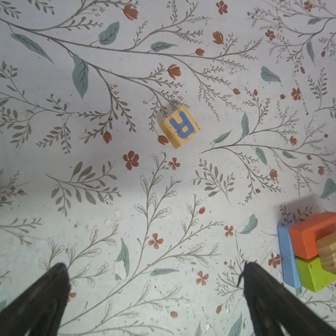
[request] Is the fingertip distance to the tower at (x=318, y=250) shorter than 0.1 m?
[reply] nope
